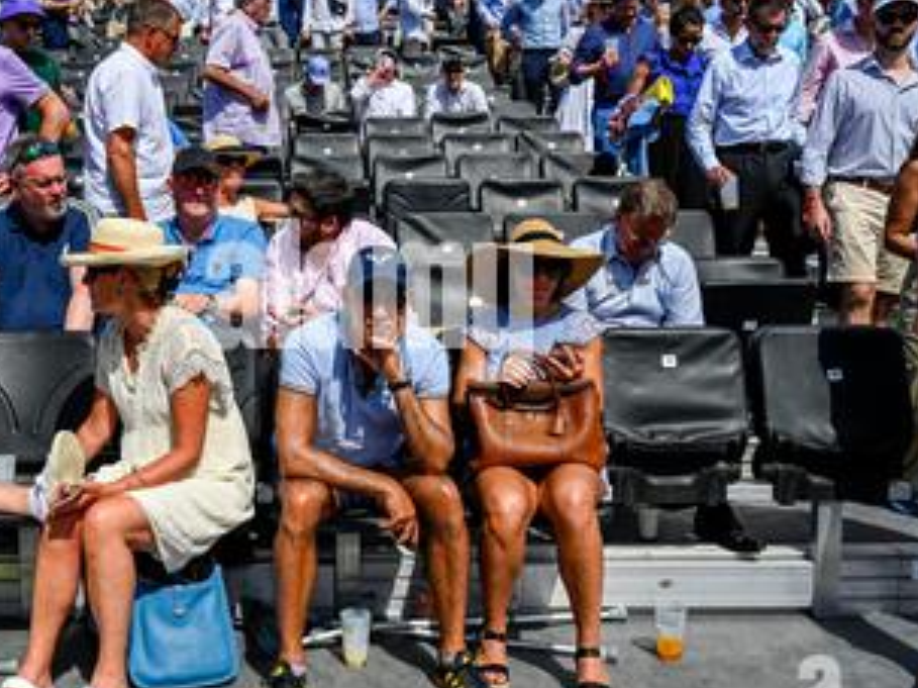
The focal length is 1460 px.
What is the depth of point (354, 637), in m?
4.54
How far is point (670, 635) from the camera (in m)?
4.62
